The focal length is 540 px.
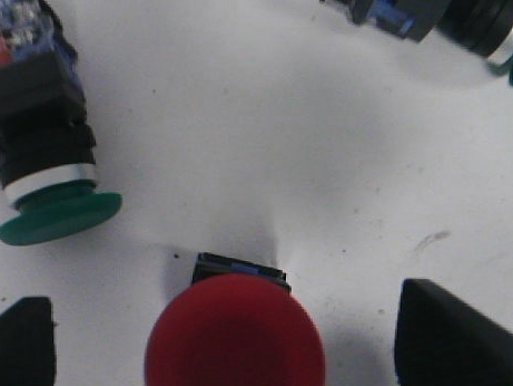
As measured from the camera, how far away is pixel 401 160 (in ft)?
0.667

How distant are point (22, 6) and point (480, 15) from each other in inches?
5.68

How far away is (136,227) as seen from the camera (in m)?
0.189

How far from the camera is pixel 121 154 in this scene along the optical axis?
7.50 inches

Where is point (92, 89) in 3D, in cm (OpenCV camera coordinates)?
(-5.9, -3.7, 19.1)

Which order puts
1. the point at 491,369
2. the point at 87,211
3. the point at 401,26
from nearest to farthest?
the point at 491,369 → the point at 87,211 → the point at 401,26

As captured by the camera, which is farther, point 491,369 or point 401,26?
point 401,26

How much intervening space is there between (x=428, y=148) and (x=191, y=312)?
0.123m

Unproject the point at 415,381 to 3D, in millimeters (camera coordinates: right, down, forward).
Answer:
(28, 34, 101)

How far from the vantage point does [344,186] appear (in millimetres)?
201

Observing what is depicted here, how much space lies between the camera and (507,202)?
0.672ft

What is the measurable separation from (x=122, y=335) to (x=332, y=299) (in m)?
0.074

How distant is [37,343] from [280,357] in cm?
4.9

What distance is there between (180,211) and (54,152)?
4.7cm

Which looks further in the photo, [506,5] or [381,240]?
[381,240]

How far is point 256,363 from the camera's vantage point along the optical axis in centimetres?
11.6

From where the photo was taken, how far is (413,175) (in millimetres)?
203

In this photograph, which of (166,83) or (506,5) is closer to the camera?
(506,5)

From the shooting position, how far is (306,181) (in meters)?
0.200

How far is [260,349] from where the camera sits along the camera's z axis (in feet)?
0.381

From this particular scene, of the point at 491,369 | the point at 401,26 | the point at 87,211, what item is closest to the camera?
the point at 491,369

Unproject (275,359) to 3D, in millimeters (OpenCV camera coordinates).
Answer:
(4, 35, 116)

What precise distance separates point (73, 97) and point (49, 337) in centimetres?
8.9
